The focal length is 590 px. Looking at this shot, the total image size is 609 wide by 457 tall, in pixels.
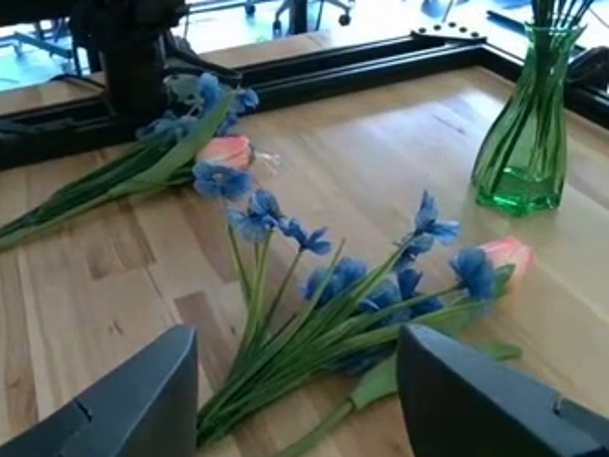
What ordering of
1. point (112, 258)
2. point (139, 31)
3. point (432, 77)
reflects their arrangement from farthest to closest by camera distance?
1. point (432, 77)
2. point (139, 31)
3. point (112, 258)

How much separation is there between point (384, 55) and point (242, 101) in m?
0.237

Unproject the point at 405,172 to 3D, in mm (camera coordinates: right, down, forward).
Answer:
(78, -44, 483)

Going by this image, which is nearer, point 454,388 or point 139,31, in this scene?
point 454,388

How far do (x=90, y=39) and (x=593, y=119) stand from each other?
0.443 m

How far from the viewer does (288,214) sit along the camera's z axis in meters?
0.434

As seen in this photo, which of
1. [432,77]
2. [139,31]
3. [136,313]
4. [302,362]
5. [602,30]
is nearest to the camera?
[302,362]

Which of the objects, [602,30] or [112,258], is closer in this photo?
[112,258]

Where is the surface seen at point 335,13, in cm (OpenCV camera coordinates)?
(16.7, -122.3, 345.3)

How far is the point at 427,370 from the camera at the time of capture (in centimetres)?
9.2

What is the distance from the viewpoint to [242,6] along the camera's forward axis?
3378 millimetres

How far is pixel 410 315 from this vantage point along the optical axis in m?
0.318

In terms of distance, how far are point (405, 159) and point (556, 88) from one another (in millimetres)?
131

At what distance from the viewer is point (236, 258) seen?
1.225 ft

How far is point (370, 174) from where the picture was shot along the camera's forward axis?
0.480 meters

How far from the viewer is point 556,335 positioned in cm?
34.1

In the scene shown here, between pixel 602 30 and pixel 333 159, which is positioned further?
pixel 602 30

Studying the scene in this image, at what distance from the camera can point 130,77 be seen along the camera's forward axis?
498 millimetres

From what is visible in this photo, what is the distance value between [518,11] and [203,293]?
351.6 centimetres

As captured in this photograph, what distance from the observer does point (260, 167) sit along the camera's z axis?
1.611ft

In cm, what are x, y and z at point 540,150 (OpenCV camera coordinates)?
(16.0, -5.3, 42.2)

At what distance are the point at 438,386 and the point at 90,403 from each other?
0.049 m

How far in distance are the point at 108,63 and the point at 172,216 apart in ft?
0.516
